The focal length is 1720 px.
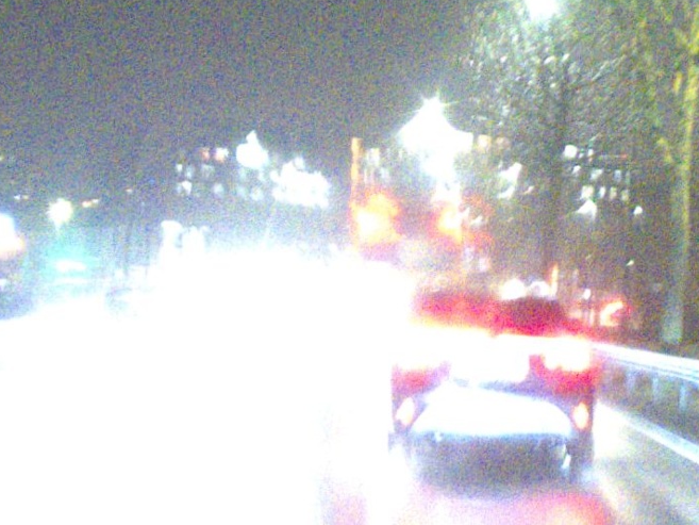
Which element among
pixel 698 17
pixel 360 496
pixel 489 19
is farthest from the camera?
pixel 489 19

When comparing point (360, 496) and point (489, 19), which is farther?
point (489, 19)

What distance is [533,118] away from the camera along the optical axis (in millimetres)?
38236

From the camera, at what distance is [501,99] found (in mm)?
37084

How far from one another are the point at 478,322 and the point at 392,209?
67.7 ft

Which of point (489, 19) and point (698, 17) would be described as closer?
point (698, 17)

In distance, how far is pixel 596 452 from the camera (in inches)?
515

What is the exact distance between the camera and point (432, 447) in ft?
43.1

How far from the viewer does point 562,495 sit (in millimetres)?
12892

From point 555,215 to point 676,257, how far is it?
39.9 feet

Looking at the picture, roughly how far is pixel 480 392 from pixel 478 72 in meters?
25.7

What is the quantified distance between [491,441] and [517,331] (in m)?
0.84

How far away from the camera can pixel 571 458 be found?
1312 cm

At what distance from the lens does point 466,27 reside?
3850 centimetres

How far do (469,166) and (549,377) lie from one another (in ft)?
122

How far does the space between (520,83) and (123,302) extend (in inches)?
704

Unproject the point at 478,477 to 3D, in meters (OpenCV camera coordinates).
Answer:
(0.99, 1.57, 13.14)

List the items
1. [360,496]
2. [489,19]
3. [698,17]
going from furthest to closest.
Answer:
[489,19], [698,17], [360,496]

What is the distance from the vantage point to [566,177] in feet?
126

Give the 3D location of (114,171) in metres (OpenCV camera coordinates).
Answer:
(-8.00, -2.96, 60.63)

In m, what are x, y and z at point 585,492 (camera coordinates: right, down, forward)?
(1.80, 1.67, 13.00)

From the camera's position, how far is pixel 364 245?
111ft
